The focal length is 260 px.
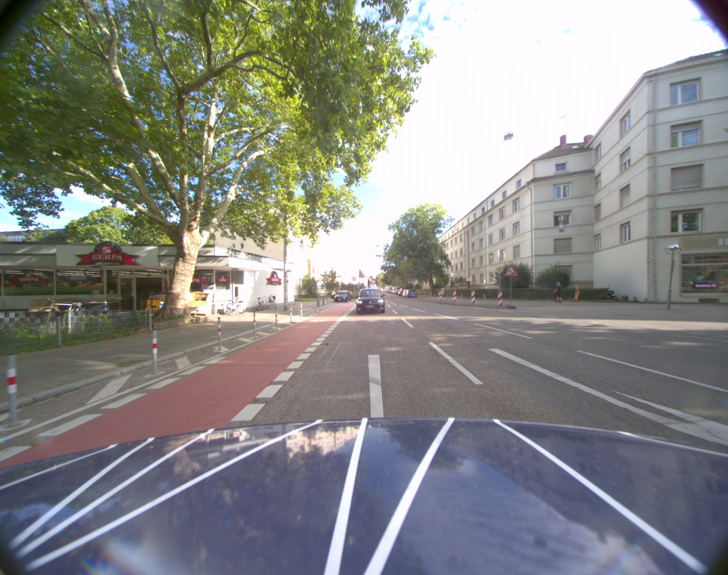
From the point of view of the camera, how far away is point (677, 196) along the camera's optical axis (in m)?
17.9

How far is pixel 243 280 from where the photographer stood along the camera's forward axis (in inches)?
729

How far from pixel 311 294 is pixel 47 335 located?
3448cm

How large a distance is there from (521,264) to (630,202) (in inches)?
468

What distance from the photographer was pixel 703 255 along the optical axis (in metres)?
17.6

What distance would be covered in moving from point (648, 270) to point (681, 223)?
3753mm

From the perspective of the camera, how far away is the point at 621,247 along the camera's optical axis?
71.9 feet

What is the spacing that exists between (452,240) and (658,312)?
49.2 meters

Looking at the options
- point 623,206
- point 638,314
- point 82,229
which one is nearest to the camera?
point 638,314

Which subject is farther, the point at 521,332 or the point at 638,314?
the point at 638,314

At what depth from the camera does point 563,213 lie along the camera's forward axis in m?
28.1

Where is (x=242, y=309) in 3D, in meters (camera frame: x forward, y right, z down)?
(16.91, -8.13, 1.29)

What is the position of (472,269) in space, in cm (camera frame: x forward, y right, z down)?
(4819, 2023, -388)

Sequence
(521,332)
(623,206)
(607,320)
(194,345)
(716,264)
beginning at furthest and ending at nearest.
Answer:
1. (623,206)
2. (716,264)
3. (607,320)
4. (521,332)
5. (194,345)

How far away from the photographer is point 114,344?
8.30 meters

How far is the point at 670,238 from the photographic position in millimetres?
18076

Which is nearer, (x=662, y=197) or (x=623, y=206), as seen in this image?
(x=662, y=197)

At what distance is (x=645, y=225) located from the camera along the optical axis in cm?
1891

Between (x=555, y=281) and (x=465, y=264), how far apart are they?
29.8m

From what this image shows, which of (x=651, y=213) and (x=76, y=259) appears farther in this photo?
(x=651, y=213)

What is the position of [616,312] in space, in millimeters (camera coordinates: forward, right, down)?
(14870, 14574, 1277)

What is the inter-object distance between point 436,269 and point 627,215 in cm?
2538

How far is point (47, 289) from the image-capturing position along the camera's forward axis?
1404 cm
